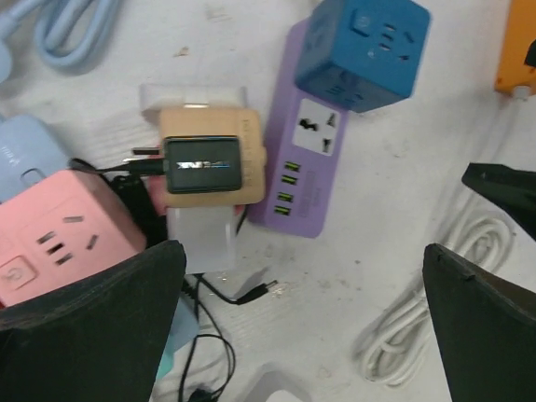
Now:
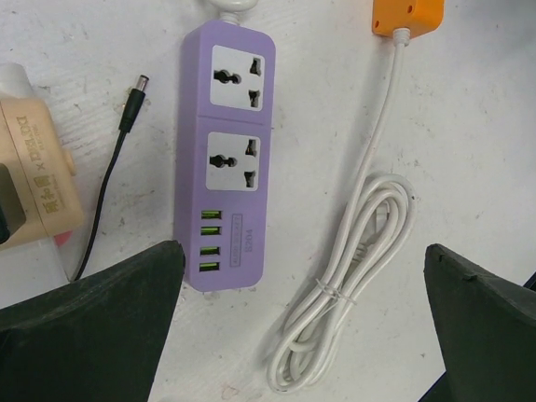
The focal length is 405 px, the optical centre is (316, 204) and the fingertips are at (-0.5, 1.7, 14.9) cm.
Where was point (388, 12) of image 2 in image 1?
[511, 71]
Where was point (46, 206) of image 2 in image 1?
[246, 181]
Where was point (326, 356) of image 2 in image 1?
[412, 363]
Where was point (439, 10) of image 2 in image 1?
out of view
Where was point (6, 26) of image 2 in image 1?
[226, 58]
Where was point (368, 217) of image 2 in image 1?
[470, 245]
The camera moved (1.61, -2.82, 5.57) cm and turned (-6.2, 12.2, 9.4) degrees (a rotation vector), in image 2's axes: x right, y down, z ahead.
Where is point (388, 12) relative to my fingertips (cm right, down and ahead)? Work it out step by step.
Same point in image 1: (511, 71)
Lens distortion: small
Without the rotation = (511, 71) rotated by (6.2, -12.2, -9.4) degrees = (393, 9)
Parallax in x = 393 − 388 = 5 px, too small to triangulate
Depth by eye ≈ 31.6 cm
Right of the camera = (x − centre x) × depth ÷ focal length = (388 − 316) × 31.6 ÷ 405 = 5.6 cm
Down from the camera = (y − centre y) × depth ÷ focal length = (12 − 204) × 31.6 ÷ 405 = -15.0 cm
From the fingertips = (right, down, depth) − fingertips = (5.6, -15.0, 31.6) − (-0.5, 1.7, 14.9) = (6.1, -16.7, 16.7) cm
Between the fingers? no
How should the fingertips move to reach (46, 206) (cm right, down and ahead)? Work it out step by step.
Same point in image 1: (246, 181)
Lens distortion: small
Without the rotation = (246, 181) rotated by (6.2, -12.2, -9.4) degrees = (144, 154)
Parallax in x = 144 − 46 = 98 px
Pixels from centre = 144 − 316 = -172 px
Depth = (focal length × move right − pixels from centre × move ahead) ÷ parallax = (405 × 1.61 − (-172) × 5.57) ÷ 98 = (652.05 − (-958.04)) ÷ 98 = 1610.09 ÷ 98 = 16.4 cm
Right of the camera ≈ -11.1 cm
Down from the camera ≈ 0.1 cm
From the fingertips = (right, down, depth) − fingertips = (-11.1, 0.1, 16.4) − (-0.5, 1.7, 14.9) = (-10.6, -1.6, 1.5) cm
Between the fingers? no
